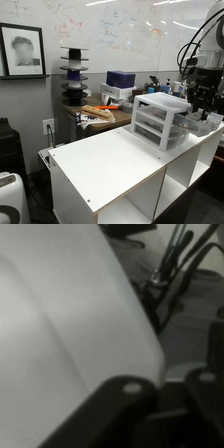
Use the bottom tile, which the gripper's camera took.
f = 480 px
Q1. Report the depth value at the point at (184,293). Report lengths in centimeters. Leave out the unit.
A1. 16.9

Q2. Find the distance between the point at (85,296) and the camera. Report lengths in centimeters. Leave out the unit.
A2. 13.2

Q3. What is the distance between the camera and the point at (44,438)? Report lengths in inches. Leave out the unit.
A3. 5.9

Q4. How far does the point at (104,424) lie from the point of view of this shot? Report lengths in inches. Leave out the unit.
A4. 4.2

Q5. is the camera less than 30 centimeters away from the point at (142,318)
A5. Yes.

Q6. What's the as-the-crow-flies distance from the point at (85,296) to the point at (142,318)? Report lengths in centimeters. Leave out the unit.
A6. 1.7

